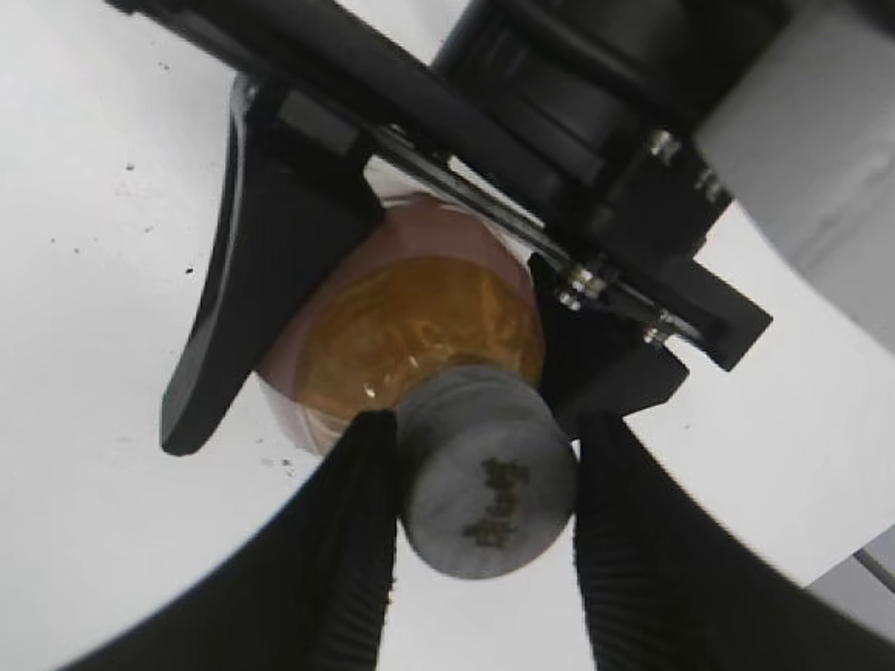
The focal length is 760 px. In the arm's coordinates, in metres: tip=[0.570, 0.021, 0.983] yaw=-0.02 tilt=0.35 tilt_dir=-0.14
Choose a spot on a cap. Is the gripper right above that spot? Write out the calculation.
Cap: at (486, 492)
Spot straight below the gripper: (490, 476)
Error right in the picture ~ -0.004 m
Error up in the picture ~ 0.006 m (as if seen from straight overhead; perspective puts the point's pixel below the landing spot)
Picture right, in the arm's axes = (cos(yaw), sin(yaw)) = (cos(-0.02), sin(-0.02)) = (1.000, -0.020)
Picture up, in the arm's axes = (-sin(yaw), cos(yaw)) = (0.020, 1.000)
Move = error right * picture right + error up * picture up = -0.004 * (1.000, -0.020) + 0.006 * (0.020, 1.000) = (-0.004, 0.006) m
Goal = tip + move = (0.570, 0.021) + (-0.004, 0.006) = (0.566, 0.027) m
Distance to move = sqrt((-0.004)**2 + 0.006**2) = 0.007 m
Lined up (within 0.02 m)? 0.007 < 0.02, so yes
